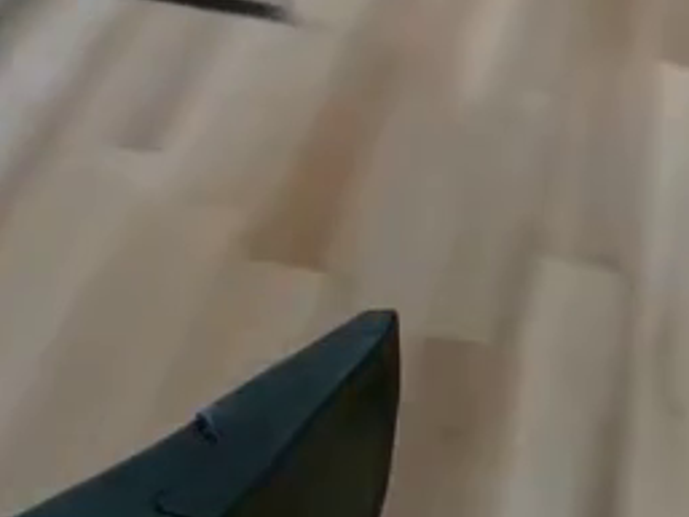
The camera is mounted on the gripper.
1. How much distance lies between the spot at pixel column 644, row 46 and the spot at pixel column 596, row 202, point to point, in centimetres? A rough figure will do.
12 cm
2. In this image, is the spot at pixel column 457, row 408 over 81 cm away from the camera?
nope
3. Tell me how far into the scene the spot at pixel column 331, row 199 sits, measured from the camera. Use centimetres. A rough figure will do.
40 cm
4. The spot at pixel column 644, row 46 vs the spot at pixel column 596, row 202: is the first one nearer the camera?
nope
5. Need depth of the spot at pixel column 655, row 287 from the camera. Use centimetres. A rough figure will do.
35 cm
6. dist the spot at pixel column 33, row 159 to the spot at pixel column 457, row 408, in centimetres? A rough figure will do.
22 cm
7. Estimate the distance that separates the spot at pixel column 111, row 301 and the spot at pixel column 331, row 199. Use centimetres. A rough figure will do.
10 cm
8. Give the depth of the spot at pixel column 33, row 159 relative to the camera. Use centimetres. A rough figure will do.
42 cm
